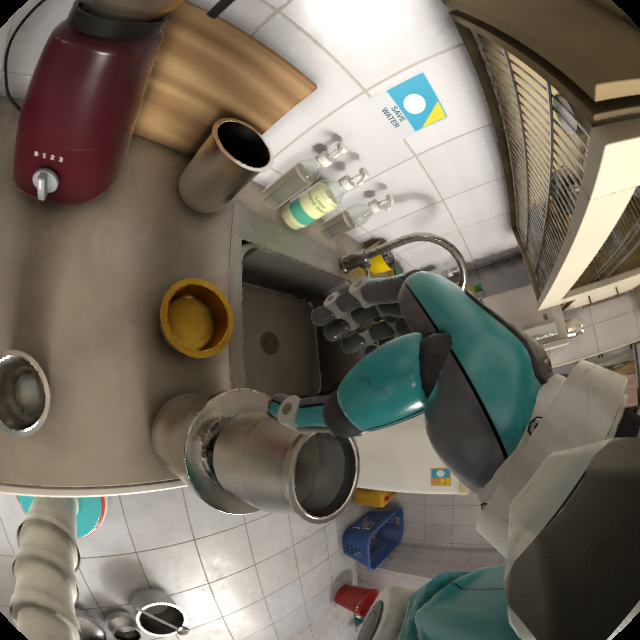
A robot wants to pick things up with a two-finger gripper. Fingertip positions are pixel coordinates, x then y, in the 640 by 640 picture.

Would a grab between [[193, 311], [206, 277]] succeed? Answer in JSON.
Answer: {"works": true}

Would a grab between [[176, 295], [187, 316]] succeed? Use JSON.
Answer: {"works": false, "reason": "too_narrow"}

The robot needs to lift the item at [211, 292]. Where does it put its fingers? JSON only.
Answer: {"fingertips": [[167, 283], [179, 304]]}

